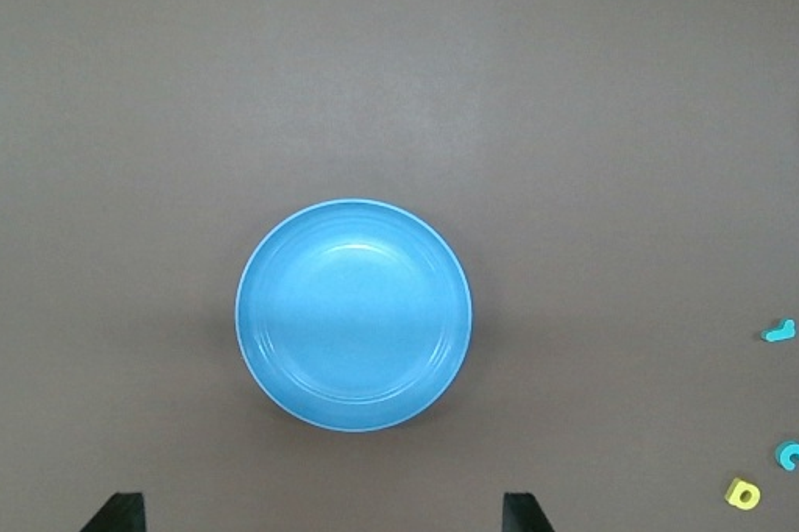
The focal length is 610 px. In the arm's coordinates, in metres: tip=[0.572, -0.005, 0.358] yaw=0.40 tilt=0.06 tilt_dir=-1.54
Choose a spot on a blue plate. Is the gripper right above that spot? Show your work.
Blue plate: pixel (353, 312)
Going straight down, the gripper lands at: (361, 287)
Offset right in the picture ≈ -0.008 m
Offset up in the picture ≈ -0.022 m
Picture right, in the arm's axes = (cos(yaw), sin(yaw)) = (cos(0.40), sin(0.40)) = (0.921, 0.389)
Picture up, in the arm's axes = (-sin(yaw), cos(yaw)) = (-0.389, 0.921)
Move = offset right × picture right + offset up × picture up = -0.008 × (0.921, 0.389) + (-0.022) × (-0.389, 0.921) = (0.001, -0.023) m
Goal = tip + move = (0.572, -0.005) + (0.001, -0.023) = (0.573, -0.028) m
Length of the move = √(0.001² + (-0.023)²) = 0.023 m
Lined up (within 0.02 m)? 0.023 ≥ 0.02, so no
